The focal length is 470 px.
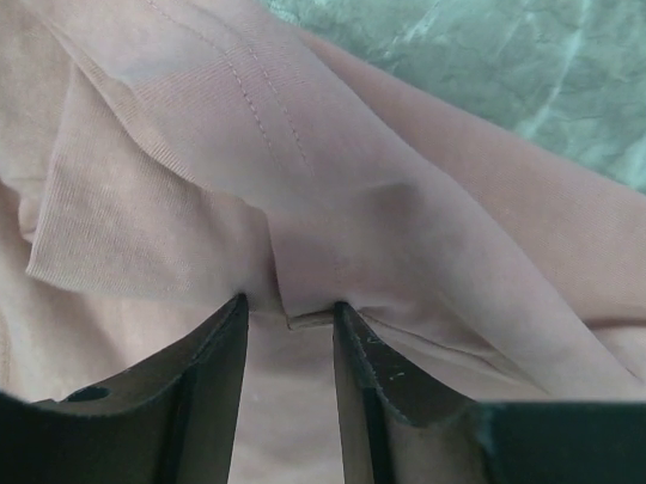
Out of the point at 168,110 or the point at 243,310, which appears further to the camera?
the point at 243,310

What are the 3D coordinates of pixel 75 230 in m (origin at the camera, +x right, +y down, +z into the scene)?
(-0.065, -0.003, 0.120)

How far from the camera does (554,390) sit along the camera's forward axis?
0.516 feet

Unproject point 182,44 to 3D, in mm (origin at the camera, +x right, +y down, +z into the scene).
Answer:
(-31, -43, 103)

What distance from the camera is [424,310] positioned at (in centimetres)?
15.0

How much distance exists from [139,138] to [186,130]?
1.9 cm

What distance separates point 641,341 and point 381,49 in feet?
0.441

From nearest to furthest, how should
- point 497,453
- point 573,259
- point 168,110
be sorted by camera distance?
point 497,453 < point 168,110 < point 573,259

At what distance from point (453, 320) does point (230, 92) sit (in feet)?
0.324

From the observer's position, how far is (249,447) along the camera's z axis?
0.171 meters

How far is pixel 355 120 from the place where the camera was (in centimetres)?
11.0

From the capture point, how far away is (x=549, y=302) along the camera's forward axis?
14.3cm

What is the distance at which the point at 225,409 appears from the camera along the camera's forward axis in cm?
11.1

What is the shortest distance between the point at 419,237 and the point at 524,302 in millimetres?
39

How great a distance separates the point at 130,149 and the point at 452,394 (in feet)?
0.321

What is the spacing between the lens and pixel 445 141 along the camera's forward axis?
0.467 feet

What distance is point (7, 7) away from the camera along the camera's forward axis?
0.119 m

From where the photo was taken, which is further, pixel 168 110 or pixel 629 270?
pixel 629 270

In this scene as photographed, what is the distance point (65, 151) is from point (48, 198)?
13 mm

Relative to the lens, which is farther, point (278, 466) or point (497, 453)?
point (278, 466)

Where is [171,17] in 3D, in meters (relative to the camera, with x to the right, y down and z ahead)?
(-0.035, -0.051, 0.106)

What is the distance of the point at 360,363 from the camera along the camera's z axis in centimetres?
9.4

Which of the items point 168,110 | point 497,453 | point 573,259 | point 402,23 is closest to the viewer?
point 497,453
